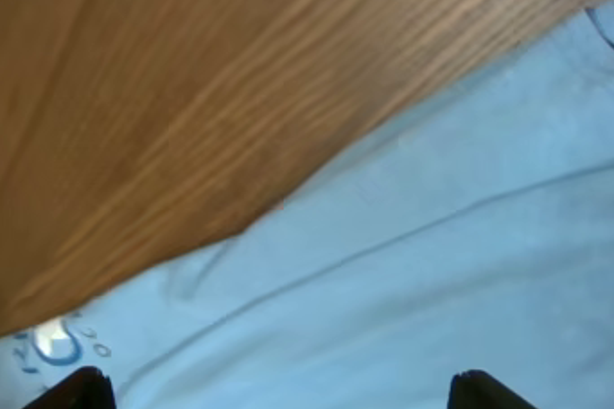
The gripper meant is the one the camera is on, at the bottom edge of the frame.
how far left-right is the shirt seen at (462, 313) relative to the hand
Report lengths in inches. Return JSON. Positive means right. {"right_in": 3.8}
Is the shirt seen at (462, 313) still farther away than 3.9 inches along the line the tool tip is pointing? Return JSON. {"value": true}
